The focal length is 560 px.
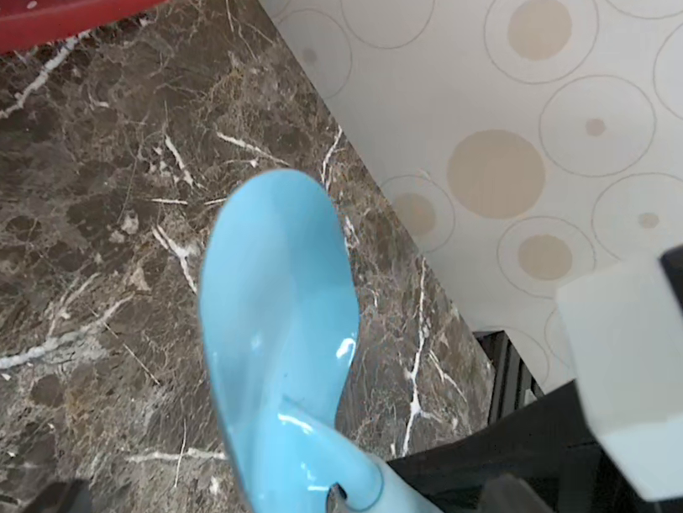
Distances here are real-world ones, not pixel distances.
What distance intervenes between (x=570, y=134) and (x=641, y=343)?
55.6 cm

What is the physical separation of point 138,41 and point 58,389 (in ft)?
0.829

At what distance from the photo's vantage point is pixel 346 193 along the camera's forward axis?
57.5 centimetres

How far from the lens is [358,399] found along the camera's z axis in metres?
0.488

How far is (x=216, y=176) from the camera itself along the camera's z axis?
1.429 feet

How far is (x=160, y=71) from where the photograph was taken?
0.421 meters

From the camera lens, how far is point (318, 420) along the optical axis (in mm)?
149

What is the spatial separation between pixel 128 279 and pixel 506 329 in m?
0.547

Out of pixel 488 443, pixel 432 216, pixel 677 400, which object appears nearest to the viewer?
pixel 677 400

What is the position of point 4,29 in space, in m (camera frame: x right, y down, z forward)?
(-0.191, -0.120, 0.289)

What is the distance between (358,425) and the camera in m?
0.478

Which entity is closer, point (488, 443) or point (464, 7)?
point (488, 443)

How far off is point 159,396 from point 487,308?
0.514 metres

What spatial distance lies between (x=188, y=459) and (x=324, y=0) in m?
0.478

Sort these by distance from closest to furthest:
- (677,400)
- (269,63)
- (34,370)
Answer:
(677,400)
(34,370)
(269,63)

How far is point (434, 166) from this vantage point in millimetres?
682

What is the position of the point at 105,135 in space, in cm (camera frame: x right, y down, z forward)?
(-16.2, -7.7, 36.3)

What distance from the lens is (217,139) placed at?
0.450 m

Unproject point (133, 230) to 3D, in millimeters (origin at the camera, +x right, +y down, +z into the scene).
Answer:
(-139, -17, 360)

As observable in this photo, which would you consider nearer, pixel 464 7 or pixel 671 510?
pixel 671 510

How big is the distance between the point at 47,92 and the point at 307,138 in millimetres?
267

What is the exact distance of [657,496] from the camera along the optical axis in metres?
0.115

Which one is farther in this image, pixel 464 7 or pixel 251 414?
pixel 464 7
